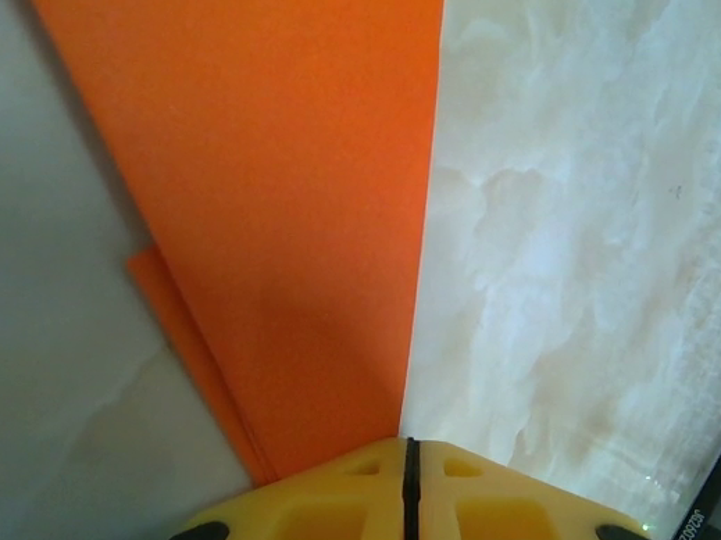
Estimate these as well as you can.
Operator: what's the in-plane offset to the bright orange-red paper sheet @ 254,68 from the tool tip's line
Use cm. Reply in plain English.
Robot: Aligning the claw with the bright orange-red paper sheet @ 254,68 in the end effector's frame takes 1.7cm to the left and 6.6cm up.
